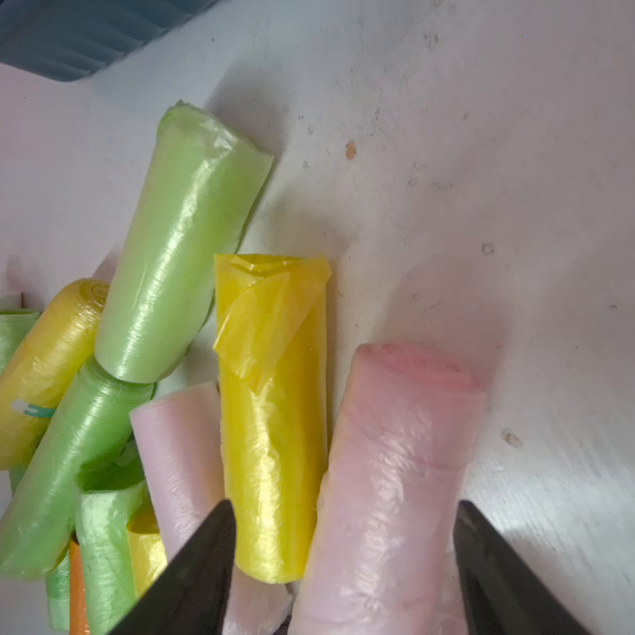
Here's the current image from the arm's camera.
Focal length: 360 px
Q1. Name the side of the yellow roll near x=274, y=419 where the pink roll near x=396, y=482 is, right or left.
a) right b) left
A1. a

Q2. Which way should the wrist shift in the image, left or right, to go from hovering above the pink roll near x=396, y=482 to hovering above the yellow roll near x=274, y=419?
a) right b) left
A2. b

